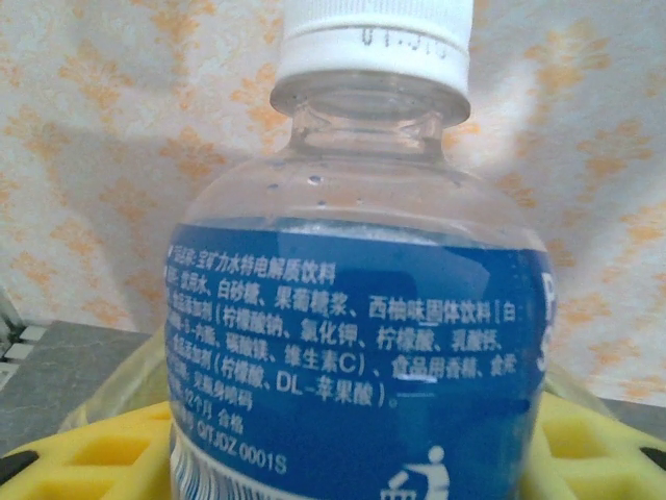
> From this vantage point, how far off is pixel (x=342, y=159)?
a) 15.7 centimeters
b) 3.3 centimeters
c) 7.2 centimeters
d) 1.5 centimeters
c
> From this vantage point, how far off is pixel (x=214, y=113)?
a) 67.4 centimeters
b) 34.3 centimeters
b
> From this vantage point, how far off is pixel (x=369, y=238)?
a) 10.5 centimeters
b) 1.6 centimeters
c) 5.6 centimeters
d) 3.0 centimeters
c
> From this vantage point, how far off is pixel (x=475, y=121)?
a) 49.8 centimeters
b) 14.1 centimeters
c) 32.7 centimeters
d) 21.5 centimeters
c
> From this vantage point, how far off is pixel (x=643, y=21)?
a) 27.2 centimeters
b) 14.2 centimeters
a
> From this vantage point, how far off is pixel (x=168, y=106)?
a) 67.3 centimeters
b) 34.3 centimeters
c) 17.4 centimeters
b
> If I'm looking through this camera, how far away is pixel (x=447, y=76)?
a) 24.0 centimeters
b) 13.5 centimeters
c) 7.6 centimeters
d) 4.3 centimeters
c
